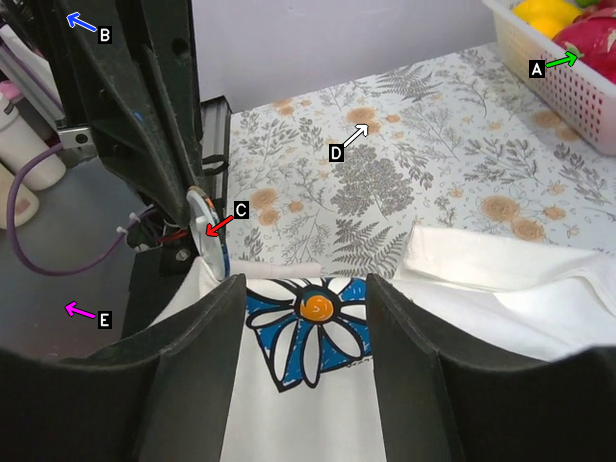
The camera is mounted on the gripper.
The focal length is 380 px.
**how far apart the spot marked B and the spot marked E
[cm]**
44.5 centimetres

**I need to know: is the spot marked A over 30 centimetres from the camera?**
yes

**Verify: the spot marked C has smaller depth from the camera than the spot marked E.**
yes

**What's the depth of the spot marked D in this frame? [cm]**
59.2 centimetres

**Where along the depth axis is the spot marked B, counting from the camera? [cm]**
15.4 centimetres

